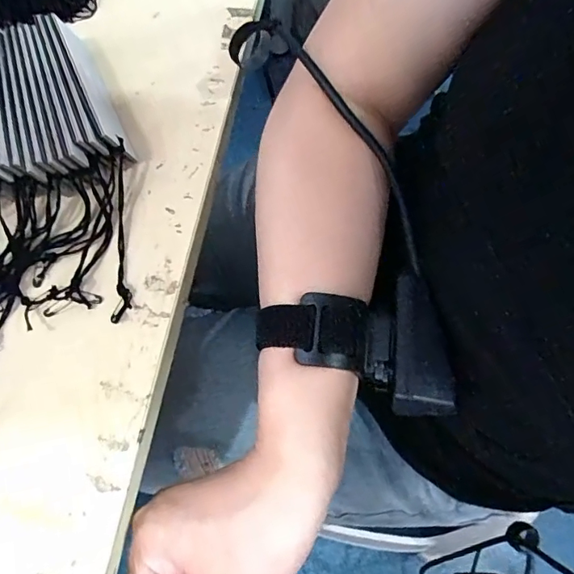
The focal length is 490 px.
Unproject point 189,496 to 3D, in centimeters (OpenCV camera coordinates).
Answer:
(-4.6, 9.7, 22.1)

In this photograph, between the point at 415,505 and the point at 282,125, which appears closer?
the point at 282,125

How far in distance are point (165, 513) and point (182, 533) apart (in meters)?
0.013

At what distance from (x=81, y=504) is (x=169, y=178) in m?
0.186

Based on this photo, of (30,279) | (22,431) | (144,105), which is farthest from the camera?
(144,105)

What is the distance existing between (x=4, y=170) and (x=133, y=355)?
5.14 inches

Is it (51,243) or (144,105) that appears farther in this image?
(144,105)

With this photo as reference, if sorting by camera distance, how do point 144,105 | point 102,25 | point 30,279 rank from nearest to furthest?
1. point 30,279
2. point 144,105
3. point 102,25

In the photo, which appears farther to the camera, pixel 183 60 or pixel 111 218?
pixel 183 60

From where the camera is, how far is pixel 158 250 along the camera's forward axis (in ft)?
0.875

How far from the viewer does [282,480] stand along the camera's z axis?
0.213 metres

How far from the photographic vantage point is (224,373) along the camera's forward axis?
0.406 metres

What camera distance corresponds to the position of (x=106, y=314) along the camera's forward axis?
247 mm

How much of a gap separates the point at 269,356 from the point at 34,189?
0.560 ft

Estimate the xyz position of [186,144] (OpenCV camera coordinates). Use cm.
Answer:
(-6.6, -9.2, 30.7)

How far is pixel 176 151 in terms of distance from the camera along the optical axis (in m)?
0.302

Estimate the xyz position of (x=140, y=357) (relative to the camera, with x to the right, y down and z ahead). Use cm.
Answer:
(-7.5, 3.6, 23.9)

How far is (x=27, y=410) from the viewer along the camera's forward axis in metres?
0.221

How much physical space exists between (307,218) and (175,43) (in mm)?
203

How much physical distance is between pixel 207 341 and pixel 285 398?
0.693ft

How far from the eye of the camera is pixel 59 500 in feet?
0.674

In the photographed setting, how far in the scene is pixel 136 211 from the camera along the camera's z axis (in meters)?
0.280

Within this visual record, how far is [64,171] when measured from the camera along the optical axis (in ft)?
0.871
